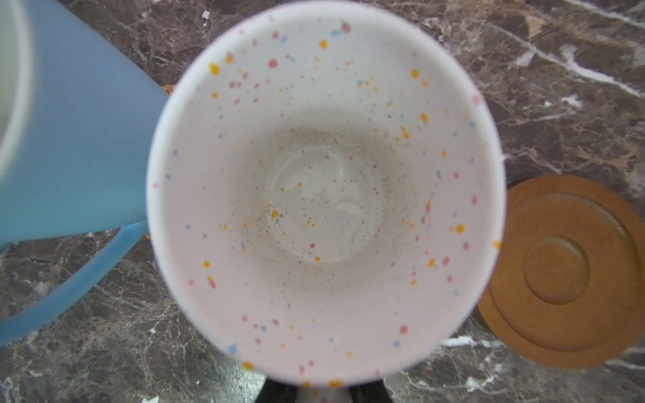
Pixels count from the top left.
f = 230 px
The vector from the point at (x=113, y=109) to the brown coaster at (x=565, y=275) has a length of 0.245 metres.
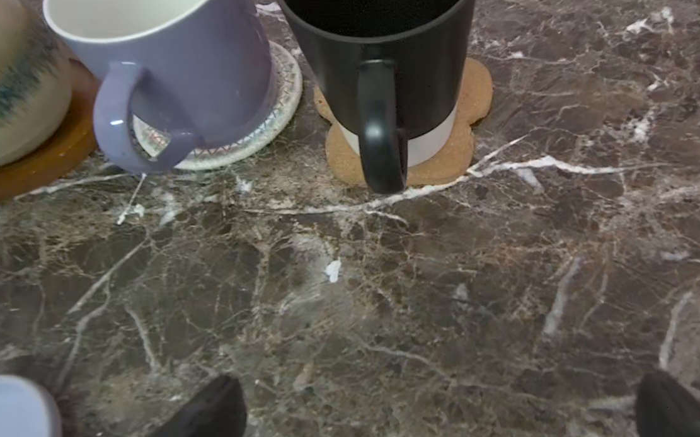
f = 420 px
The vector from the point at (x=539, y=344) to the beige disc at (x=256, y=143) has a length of 0.192 metres.
